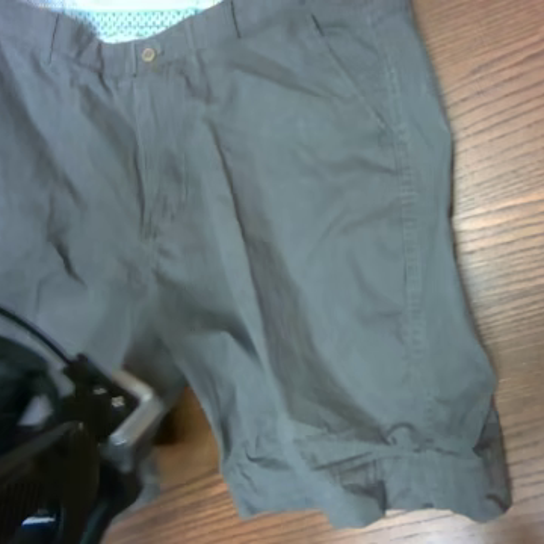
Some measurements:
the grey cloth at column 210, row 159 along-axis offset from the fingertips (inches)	16
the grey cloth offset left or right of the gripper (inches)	left 4
